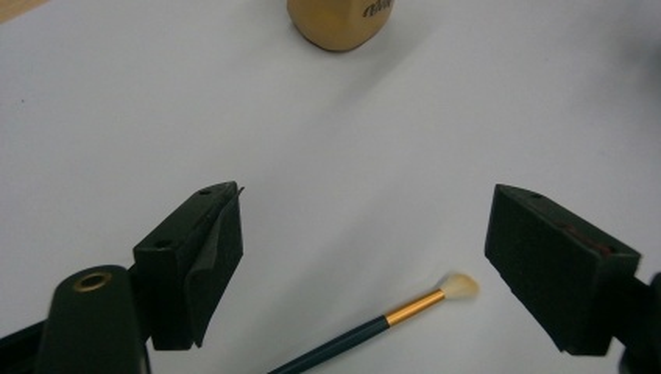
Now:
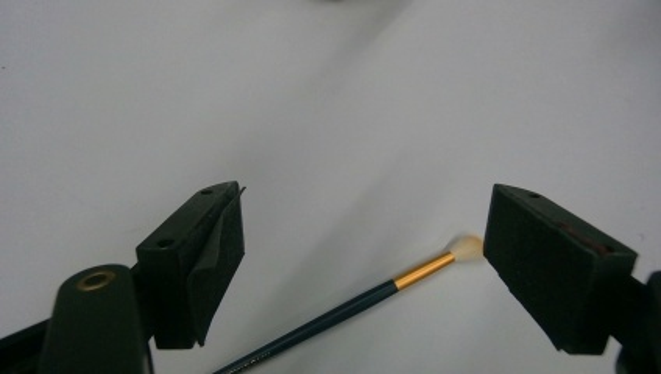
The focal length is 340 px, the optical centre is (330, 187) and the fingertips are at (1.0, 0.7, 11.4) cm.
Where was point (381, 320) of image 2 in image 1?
[374, 355]
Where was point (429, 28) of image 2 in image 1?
[424, 78]
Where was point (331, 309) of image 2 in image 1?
[320, 344]
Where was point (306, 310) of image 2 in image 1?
[296, 345]
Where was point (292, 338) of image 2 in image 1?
[282, 373]
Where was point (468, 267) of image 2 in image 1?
[458, 305]
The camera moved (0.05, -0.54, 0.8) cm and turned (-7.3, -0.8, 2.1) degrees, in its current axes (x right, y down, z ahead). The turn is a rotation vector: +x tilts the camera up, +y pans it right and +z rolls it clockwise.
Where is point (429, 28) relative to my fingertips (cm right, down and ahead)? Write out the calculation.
In image 1: (424, 78)
Lens distortion: small
Without the rotation = (424, 78) rotated by (7.3, 0.8, -2.1) degrees = (429, 24)
Parallax in y = 24 − 28 = -4 px, too small to triangulate
Depth ≈ 23.4 cm
Right of the camera = (x − centre x) × depth / focal length = (429 − 330) × 23.4 / 340 = 6.8 cm
Down from the camera = (y − centre y) × depth / focal length = (28 − 187) × 23.4 / 340 = -10.9 cm
From the fingertips = (right, down, depth) − fingertips = (6.8, -10.9, 23.4) − (1.0, 0.7, 11.4) = (5.8, -11.6, 12.0) cm
Between the fingers? no
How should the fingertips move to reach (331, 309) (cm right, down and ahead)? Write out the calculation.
In image 1: (320, 344)
Lens distortion: small
Without the rotation = (320, 344) rotated by (7.3, 0.8, -2.1) degrees = (330, 294)
Parallax in y = 294 − 309 = -15 px
Pixels from centre = 294 − 187 = 107 px
Depth = (focal length × move down − pixels from centre × move ahead) / parallax = (340 × (-0.54) − 107 × 0.8) / (-15) = (-183.6 − 85.6) / (-15) = -269.2 / (-15) = 17.9 cm
Right of the camera = (x − centre x) × depth / focal length = (331 − 330) × 17.9 / 340 = 0.1 cm
Down from the camera = (y − centre y) × depth / focal length = (309 − 187) × 17.9 / 340 = 6.4 cm
From the fingertips = (right, down, depth) − fingertips = (0.1, 6.4, 17.9) − (1.0, 0.7, 11.4) = (-0.9, 5.7, 6.5) cm
Between the fingers? no
